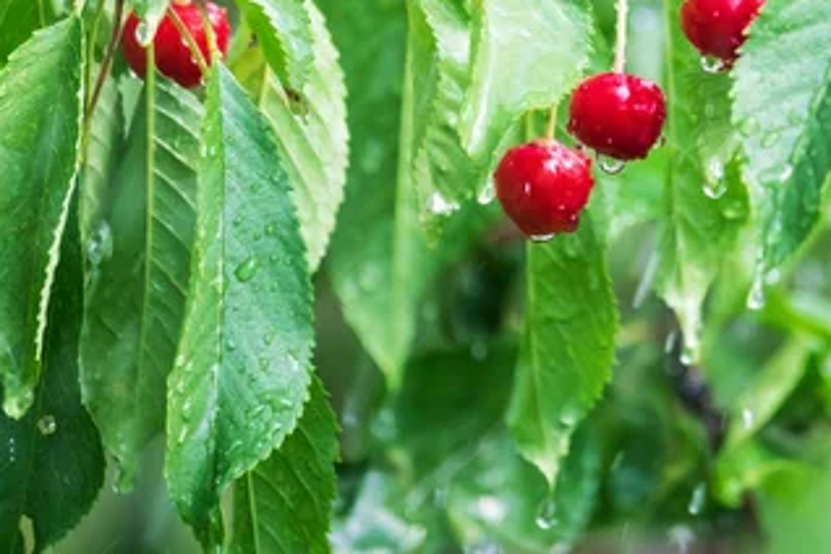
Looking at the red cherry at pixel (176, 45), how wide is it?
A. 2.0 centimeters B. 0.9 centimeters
A
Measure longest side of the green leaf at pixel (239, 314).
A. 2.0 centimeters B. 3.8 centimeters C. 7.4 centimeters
C
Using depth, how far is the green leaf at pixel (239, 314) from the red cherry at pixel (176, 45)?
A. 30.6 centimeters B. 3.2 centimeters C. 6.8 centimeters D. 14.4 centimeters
C
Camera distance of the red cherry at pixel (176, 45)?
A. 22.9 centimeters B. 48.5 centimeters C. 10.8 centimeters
B
